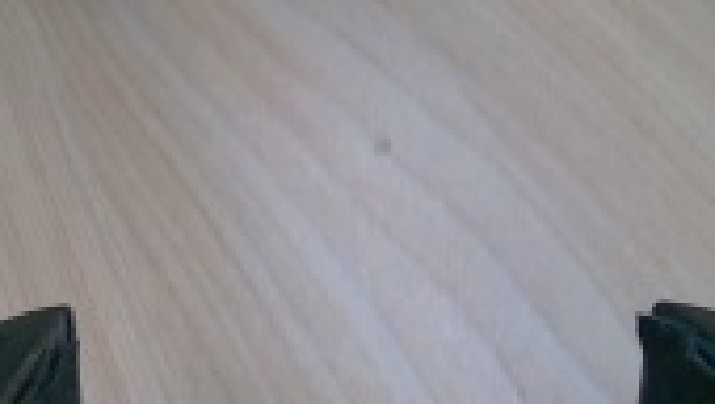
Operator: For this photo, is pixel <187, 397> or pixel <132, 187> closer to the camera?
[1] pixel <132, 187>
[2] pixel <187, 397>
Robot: 2
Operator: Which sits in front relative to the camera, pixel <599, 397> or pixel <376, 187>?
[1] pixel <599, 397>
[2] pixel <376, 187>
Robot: 1
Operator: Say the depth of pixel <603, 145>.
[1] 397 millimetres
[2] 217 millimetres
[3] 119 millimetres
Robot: 2
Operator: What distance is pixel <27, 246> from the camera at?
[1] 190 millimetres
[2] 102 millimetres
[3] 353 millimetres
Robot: 1
